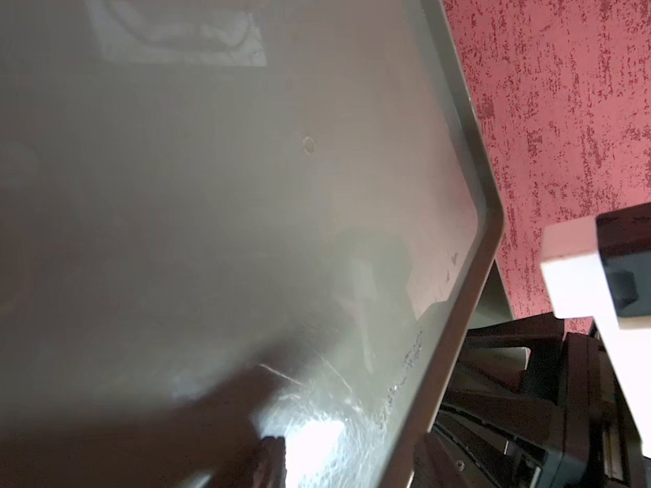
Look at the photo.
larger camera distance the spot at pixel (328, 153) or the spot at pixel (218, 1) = the spot at pixel (328, 153)
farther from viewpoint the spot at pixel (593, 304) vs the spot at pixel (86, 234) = the spot at pixel (593, 304)
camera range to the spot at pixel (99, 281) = 6 centimeters
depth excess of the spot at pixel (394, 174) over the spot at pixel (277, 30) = 4 centimeters
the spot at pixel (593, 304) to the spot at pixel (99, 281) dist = 16 centimeters
